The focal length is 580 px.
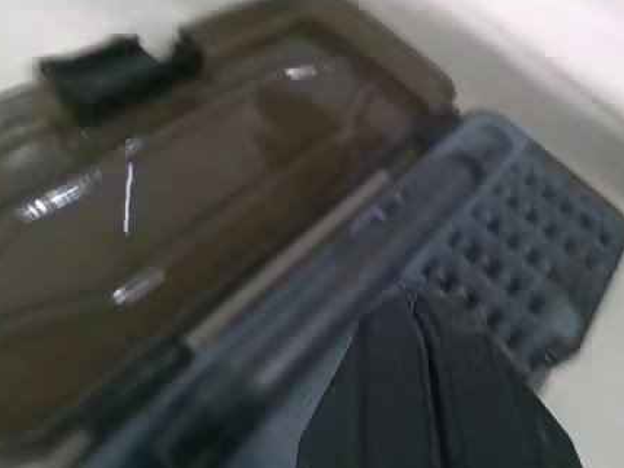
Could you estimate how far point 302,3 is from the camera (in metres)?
0.25

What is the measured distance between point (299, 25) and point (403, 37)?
1.99 inches

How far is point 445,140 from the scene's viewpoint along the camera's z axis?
20.5 cm

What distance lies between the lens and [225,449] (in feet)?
0.42

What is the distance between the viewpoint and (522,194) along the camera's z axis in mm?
197

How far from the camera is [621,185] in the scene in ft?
0.81

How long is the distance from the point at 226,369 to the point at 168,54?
0.409 feet

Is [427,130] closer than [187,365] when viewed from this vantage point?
No

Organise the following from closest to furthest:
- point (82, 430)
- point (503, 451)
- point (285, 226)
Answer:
point (503, 451) < point (82, 430) < point (285, 226)

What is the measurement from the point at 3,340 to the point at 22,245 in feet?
0.09

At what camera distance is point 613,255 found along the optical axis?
0.20 meters

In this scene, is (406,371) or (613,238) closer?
(406,371)

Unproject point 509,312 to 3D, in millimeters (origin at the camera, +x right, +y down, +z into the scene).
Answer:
(59, 24, 167)

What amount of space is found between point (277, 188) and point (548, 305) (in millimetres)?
94

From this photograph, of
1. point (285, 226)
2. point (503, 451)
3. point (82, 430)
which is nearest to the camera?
point (503, 451)

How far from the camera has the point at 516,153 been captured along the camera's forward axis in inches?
8.18

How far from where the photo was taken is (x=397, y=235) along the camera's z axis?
0.17m

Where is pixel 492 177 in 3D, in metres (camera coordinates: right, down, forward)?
(0.062, -0.020, 0.194)

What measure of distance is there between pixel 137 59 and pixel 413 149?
101mm

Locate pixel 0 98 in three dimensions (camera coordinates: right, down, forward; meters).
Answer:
(-0.093, -0.041, 0.182)

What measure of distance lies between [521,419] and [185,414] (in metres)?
0.09

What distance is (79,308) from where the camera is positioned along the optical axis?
5.83 inches

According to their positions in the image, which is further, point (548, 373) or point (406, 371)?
point (548, 373)
